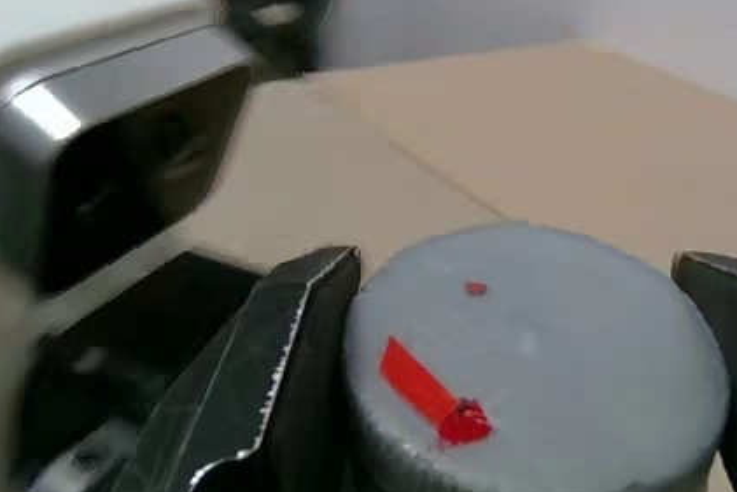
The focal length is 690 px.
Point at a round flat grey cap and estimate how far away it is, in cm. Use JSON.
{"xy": [534, 373], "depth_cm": 7.8}
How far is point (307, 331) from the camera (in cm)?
7.3
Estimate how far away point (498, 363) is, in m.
0.079
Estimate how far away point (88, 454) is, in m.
0.116
